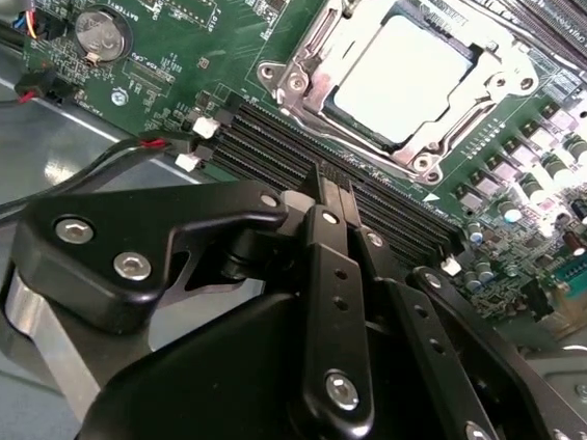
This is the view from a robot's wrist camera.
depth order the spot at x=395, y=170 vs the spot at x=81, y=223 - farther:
The spot at x=395, y=170.
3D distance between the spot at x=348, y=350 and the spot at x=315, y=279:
1.9 cm.
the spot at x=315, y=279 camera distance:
8.8 cm.
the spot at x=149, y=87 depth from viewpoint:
18.4 cm.
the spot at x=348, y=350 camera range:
7.3 cm.
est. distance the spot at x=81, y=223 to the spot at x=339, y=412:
5.6 cm.
